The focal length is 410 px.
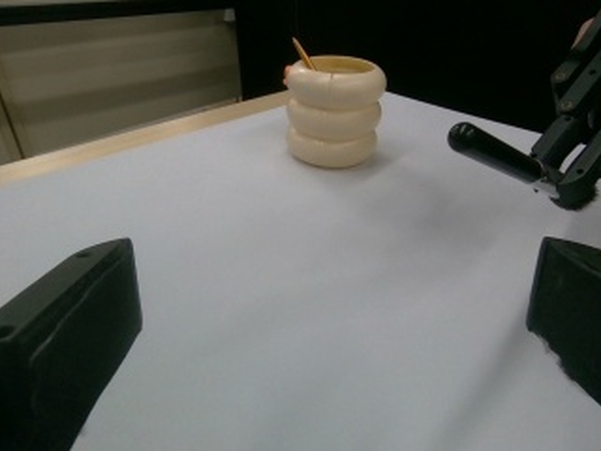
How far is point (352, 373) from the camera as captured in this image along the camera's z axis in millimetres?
231

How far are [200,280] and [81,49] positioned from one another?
1.466m

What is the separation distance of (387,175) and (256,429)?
0.303 meters

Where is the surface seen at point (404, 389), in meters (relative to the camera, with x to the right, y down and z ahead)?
(0.057, 0.090, 0.224)

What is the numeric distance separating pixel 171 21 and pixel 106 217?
153.3 centimetres

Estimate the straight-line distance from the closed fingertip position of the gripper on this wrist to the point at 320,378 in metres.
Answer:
0.137

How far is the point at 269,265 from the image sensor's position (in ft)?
0.998

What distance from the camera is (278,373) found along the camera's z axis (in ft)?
0.748

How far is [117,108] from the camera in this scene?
5.163 ft

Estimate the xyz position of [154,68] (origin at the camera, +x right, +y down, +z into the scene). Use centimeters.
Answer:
(-58.8, -63.3, 162.7)

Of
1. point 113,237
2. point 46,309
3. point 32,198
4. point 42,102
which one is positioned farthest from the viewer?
point 42,102

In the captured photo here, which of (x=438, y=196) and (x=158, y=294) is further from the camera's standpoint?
(x=438, y=196)

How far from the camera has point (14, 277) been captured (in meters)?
0.280

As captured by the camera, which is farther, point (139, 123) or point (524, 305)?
point (139, 123)

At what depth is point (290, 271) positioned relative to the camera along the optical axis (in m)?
0.300

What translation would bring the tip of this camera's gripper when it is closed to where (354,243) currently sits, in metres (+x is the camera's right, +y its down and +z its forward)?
(0.036, 0.007, 0.219)

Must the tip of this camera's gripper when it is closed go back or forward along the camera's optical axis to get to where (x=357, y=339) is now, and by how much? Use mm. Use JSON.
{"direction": "forward", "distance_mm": 137}

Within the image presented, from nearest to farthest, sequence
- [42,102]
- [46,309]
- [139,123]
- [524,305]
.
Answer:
[46,309] < [524,305] < [42,102] < [139,123]

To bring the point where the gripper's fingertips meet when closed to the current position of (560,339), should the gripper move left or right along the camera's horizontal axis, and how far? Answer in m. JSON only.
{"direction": "right", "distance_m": 0.045}

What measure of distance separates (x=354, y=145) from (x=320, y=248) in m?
0.152

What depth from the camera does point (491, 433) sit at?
205 millimetres

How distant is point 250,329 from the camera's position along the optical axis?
0.252 meters

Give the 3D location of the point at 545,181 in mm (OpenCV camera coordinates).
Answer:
(125, -23, 210)

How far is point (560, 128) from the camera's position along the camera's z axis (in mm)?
227

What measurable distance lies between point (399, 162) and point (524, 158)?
276 mm

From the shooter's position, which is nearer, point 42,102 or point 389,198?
point 389,198

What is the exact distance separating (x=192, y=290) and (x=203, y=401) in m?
0.086
